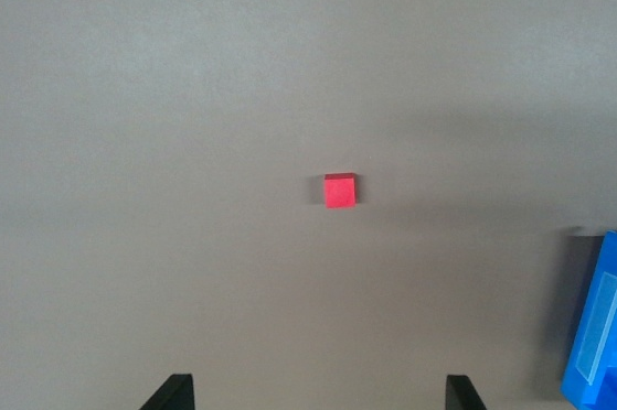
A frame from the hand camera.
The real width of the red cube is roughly 4cm.
